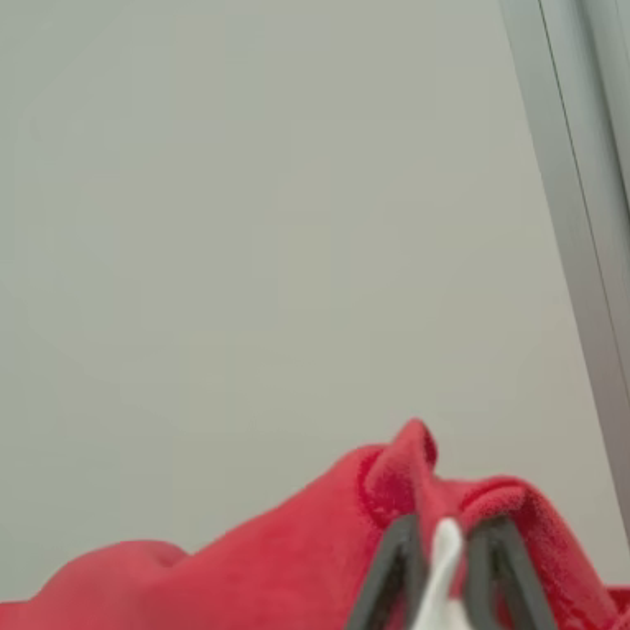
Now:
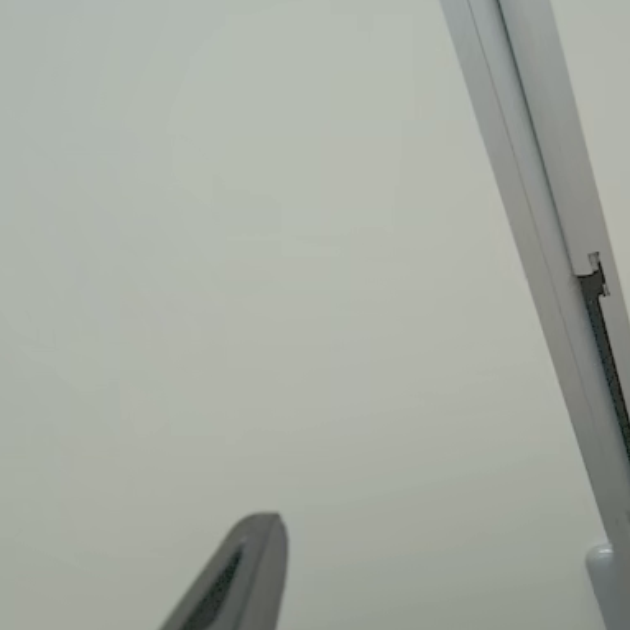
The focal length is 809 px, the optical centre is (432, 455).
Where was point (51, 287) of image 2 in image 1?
[113, 500]
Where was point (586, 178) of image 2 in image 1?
out of view
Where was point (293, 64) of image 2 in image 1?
[400, 319]
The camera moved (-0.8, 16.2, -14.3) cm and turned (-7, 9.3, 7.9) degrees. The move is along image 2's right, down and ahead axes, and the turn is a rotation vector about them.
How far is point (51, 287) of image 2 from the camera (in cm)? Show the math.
Same point in image 1: (113, 500)
Lens distortion: small
Without the rotation = (113, 500) rotated by (7, -9.3, -7.9) degrees = (-46, 457)
Shift in y = 457 - 287 = 170 px
Pixels from centre = 457 - 455 = 2 px
Depth = (focal length · move down - pixels from centre · move ahead) / shift = (809 · 16.2 - 2 · (-14.3)) / 170 = (13105.8 - (-28.6)) / 170 = 13134.4 / 170 = 77.3 cm
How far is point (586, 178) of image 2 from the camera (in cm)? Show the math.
Same point in image 1: out of view, so can't triangulate
Depth by eye ≈ 58.8 cm
